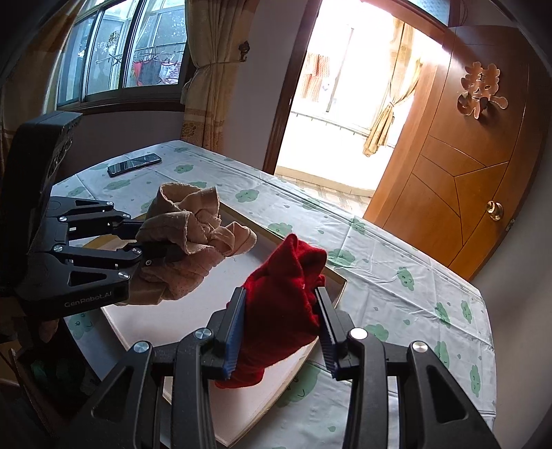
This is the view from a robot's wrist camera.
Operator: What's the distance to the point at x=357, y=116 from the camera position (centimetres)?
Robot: Close to 204.2 centimetres.
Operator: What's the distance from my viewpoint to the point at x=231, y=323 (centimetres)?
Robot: It's about 8.2 centimetres away.
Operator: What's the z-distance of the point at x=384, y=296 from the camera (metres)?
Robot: Close to 0.287 metres.
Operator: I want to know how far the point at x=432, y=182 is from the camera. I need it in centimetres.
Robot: Approximately 80.4 centimetres.
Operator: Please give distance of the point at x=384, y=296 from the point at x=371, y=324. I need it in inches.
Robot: About 2.4 inches, straight-line.
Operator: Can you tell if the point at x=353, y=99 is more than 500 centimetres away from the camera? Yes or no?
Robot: No
